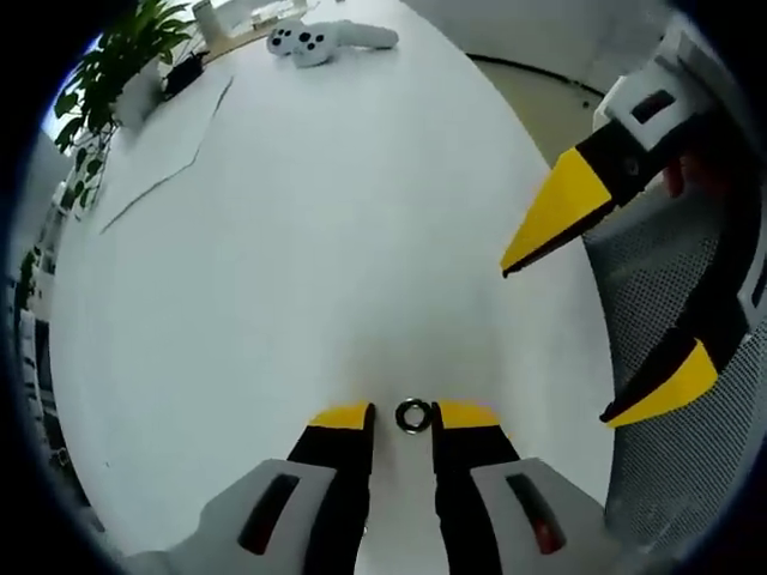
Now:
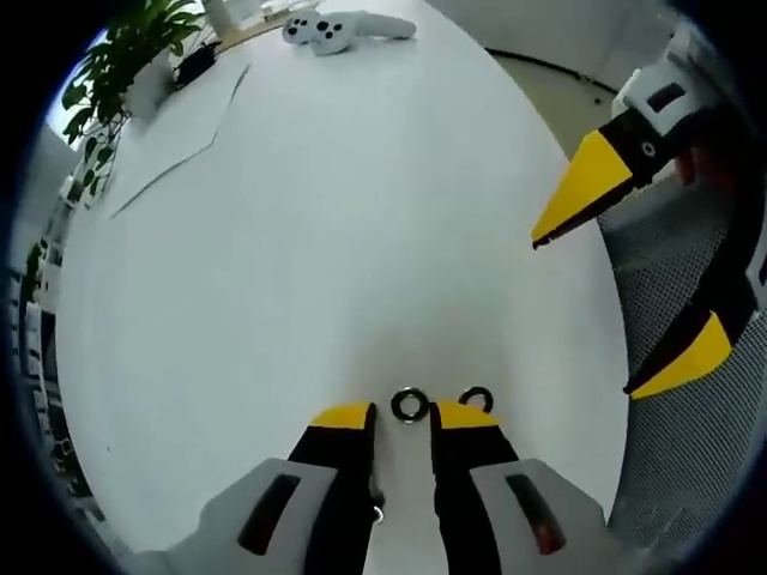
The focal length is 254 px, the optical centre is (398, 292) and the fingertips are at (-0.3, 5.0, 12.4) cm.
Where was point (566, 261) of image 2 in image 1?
[550, 275]
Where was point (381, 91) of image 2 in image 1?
[364, 103]
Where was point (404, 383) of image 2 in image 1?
[403, 394]
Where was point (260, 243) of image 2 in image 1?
[248, 257]
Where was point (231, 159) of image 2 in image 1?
[217, 173]
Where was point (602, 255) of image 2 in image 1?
[585, 269]
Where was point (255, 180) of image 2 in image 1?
[241, 194]
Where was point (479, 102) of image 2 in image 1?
[461, 113]
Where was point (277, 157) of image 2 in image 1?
[261, 171]
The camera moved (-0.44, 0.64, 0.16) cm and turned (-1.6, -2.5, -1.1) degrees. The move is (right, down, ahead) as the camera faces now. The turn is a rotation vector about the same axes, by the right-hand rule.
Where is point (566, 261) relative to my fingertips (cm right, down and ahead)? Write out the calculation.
In image 1: (550, 275)
Lens distortion: too large to triangulate
Estimated depth ≈ 13.8 cm
Right of the camera ≈ 10.9 cm
Down from the camera ≈ -2.0 cm
Offset = (right, down, depth) - fingertips = (10.9, -2.0, 13.8) - (-0.3, 5.0, 12.4) = (11.2, -7.0, 1.4) cm
Between the fingers? no
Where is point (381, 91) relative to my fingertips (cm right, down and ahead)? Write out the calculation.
In image 1: (364, 103)
Lens distortion: too large to triangulate
Estimated depth ≈ 17.5 cm
Right of the camera ≈ -1.5 cm
Down from the camera ≈ -18.0 cm
Offset = (right, down, depth) - fingertips = (-1.5, -18.0, 17.5) - (-0.3, 5.0, 12.4) = (-1.2, -23.0, 5.1) cm
Between the fingers? no
